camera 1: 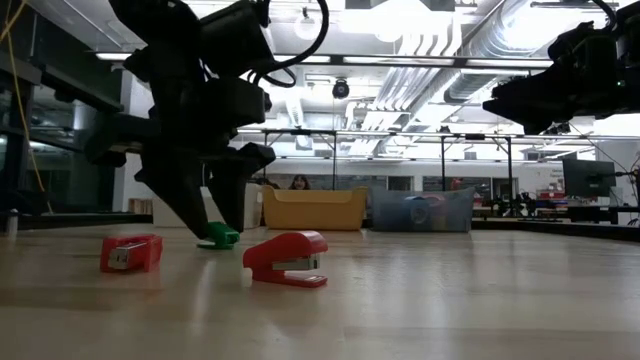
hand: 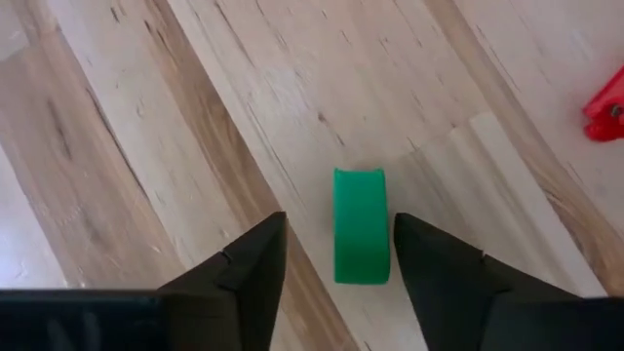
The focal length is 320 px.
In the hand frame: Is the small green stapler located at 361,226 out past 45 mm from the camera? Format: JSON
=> {"value": true}
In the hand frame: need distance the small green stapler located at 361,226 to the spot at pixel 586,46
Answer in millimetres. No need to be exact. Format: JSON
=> {"value_mm": 112}
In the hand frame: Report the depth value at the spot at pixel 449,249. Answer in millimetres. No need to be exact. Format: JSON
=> {"value_mm": 78}
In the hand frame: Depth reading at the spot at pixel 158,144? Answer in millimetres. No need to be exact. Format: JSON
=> {"value_mm": 124}
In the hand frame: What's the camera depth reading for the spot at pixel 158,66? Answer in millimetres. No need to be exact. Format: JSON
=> {"value_mm": 126}
